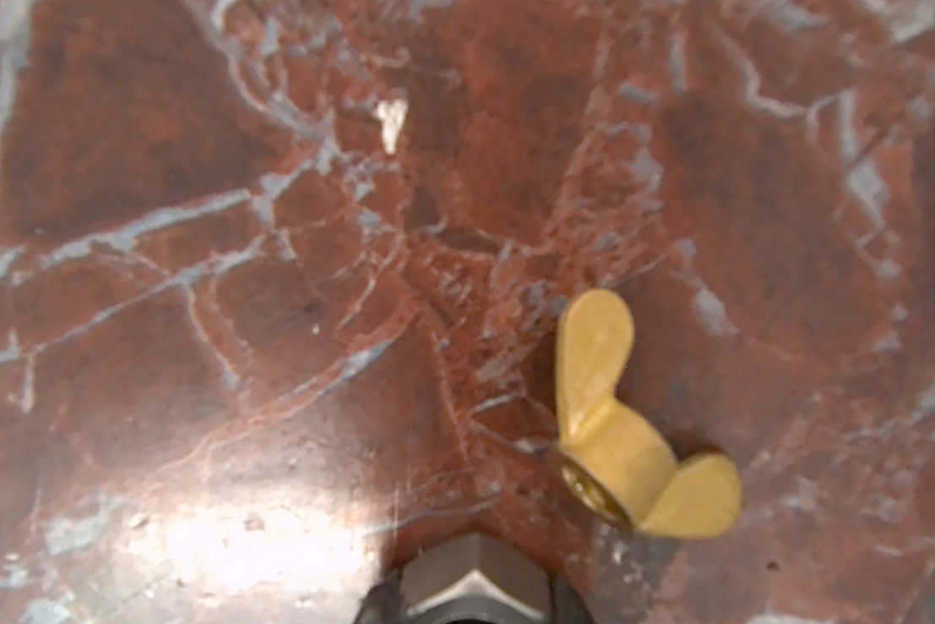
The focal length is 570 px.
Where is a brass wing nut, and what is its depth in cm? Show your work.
Location: (628, 443)
Edge pixels: (556, 335), (695, 539)
Apparent span = sqrt((695 - 556)^2 + (539 - 335)^2) = 247 px
Physical span: about 3.6 cm
Depth = focal length * physical span / apparent span = 570 * 3.6 / 247 = 8.3 cm
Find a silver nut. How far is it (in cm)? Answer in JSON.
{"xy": [466, 587], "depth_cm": 8.5}
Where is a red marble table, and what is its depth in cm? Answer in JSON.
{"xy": [116, 232], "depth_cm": 8.5}
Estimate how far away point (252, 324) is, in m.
0.087
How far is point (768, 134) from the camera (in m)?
0.078
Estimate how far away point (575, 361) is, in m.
0.079
